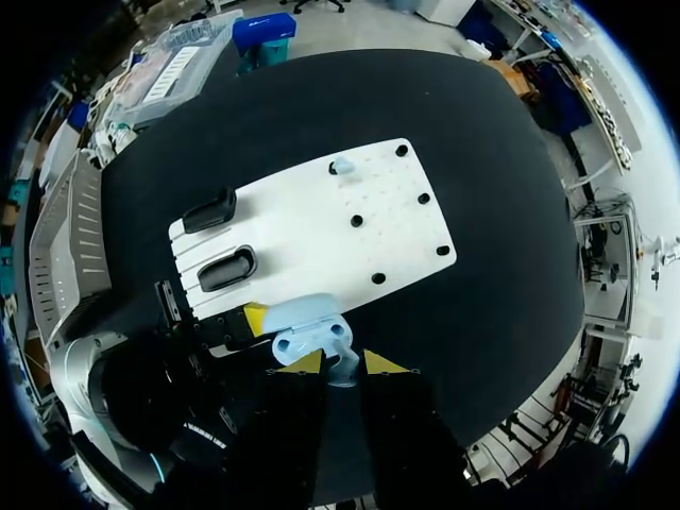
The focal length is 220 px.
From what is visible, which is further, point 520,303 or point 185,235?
point 520,303

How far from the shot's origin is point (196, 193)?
0.208m

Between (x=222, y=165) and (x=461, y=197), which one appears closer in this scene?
(x=222, y=165)

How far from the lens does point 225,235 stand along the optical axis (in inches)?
8.08

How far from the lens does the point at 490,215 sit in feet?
0.826

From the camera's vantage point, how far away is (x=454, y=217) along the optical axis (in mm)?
243

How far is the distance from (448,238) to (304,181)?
6.69 inches

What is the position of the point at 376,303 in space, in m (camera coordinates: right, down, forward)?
(0.034, 0.039, 0.232)

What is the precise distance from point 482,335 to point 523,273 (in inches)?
4.67

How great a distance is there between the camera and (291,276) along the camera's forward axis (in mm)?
214

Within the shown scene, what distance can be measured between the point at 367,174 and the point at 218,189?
16.5 cm

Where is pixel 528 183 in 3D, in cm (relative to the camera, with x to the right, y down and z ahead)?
(31.2, -14.2, 26.5)

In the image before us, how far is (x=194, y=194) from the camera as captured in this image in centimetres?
20.8

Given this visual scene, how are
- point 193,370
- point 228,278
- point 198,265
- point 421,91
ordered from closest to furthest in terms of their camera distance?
point 193,370 → point 228,278 → point 198,265 → point 421,91

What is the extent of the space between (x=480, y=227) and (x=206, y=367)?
1.081 ft

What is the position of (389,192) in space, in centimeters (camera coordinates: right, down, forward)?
(4.7, -7.8, 22.5)

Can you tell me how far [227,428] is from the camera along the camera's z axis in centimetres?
13.1

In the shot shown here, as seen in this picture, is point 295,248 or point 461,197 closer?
point 295,248

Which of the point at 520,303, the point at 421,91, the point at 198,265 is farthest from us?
the point at 520,303

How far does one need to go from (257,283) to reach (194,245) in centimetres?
8.4

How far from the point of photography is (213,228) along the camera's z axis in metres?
0.203

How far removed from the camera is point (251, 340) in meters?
0.128

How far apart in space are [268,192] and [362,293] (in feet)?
0.462
